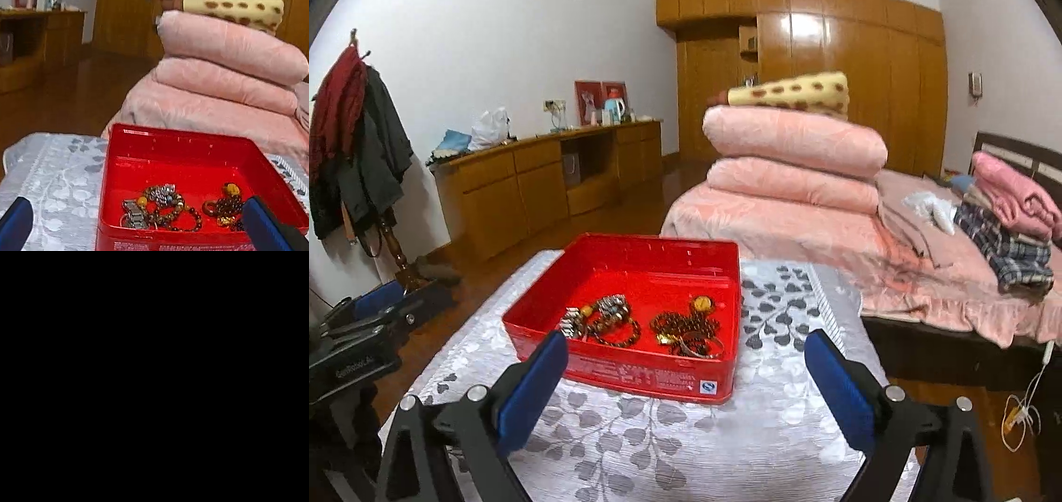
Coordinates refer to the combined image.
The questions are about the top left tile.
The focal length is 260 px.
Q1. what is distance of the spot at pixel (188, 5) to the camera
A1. 0.999 metres

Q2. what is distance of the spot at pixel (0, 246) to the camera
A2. 0.074 metres

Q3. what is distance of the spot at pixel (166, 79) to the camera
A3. 1.053 metres

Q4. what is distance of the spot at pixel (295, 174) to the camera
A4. 0.489 metres

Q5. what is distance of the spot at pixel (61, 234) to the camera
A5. 0.271 metres

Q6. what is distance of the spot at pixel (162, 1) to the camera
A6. 3.466 metres

